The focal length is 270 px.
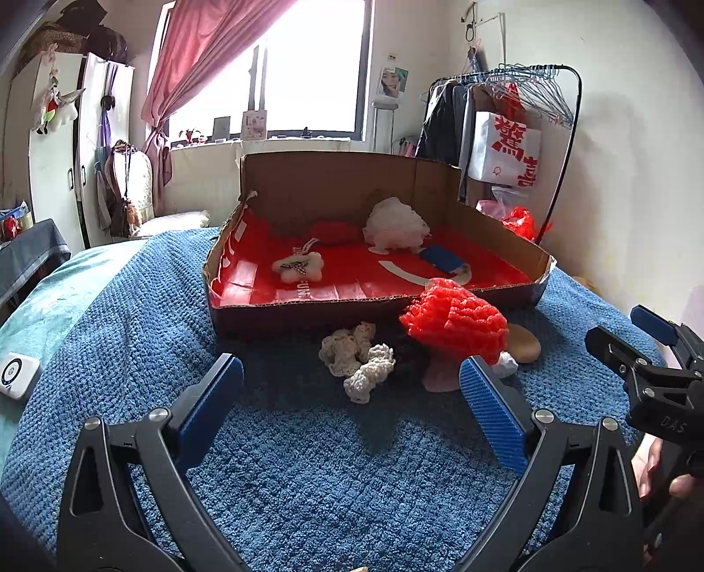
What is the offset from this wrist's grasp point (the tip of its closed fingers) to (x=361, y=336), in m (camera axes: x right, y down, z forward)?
(0.009, 0.007, 0.071)

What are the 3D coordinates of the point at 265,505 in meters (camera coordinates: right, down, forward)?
(-0.043, 0.114, 0.098)

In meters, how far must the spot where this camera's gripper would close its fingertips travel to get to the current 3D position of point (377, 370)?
0.041

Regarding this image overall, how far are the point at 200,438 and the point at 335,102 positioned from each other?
217.3cm

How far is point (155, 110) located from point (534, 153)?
7.974 feet

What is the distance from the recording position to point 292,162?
38.4 cm

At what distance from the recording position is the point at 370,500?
10.7cm

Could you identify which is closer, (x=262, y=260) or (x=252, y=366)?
(x=252, y=366)

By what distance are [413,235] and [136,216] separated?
1.666m

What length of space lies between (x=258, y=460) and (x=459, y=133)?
53.75 inches

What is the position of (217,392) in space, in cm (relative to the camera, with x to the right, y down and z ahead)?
(-4.6, 3.9, 8.1)

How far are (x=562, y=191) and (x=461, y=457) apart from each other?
49.87 inches

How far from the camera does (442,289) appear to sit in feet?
0.616

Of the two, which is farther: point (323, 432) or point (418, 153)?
point (418, 153)

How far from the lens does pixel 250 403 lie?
15.8cm

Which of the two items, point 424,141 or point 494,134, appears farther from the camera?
point 424,141

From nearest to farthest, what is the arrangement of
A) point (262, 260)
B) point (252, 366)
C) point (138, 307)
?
point (252, 366), point (138, 307), point (262, 260)

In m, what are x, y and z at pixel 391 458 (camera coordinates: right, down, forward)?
(0.024, 0.103, 0.132)

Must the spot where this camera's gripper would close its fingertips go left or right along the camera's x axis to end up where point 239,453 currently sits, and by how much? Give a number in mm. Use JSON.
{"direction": "left", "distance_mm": 63}

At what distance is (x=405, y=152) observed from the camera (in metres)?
1.758

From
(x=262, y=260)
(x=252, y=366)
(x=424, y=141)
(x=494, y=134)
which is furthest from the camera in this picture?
(x=424, y=141)

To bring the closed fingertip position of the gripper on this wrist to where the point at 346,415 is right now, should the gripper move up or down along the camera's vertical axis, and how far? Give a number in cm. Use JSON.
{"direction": "down", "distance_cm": 5.2}

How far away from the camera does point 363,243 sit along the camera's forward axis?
1.375ft

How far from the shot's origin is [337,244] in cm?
40.5

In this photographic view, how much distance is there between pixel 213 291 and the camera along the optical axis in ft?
0.623

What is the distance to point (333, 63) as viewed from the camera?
1570 mm

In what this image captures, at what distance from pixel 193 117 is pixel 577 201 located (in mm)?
2452
